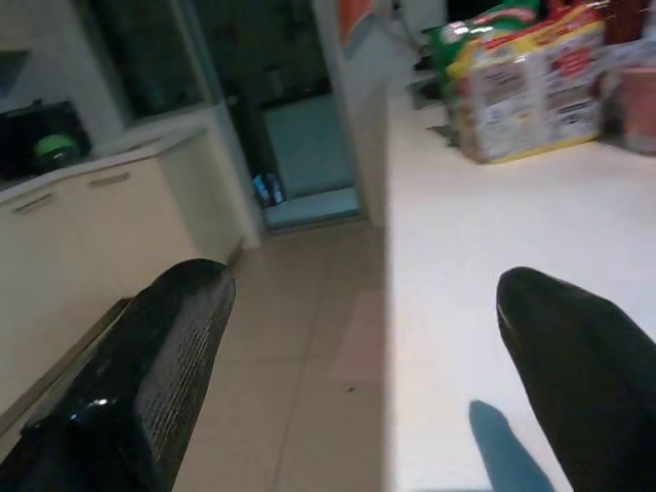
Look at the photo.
So which is further, the point at (536, 47) or the point at (424, 316)?
The point at (536, 47) is further away.

Order the point at (174, 350) and the point at (518, 39) by distance to the camera: which is closest?
The point at (174, 350) is the nearer one.

In terms of depth, which comes first from the camera: the point at (209, 278) or the point at (607, 53)?
It's the point at (209, 278).

Report the depth value at the point at (595, 107).
About 45.3 centimetres.

